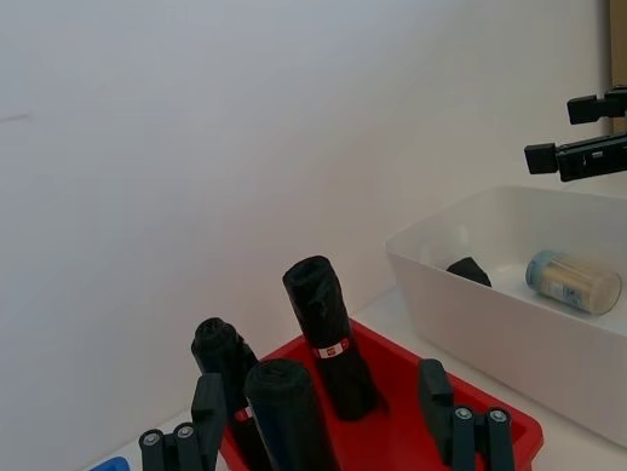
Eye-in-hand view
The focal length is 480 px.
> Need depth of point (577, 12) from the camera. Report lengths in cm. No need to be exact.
75 cm.
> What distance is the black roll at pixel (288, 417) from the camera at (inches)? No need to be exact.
11 in.
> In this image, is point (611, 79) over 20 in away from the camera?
Yes.
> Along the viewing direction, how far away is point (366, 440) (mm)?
432 mm.
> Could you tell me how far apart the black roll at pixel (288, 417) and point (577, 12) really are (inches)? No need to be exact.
31 in.
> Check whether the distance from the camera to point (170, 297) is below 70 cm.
Yes.
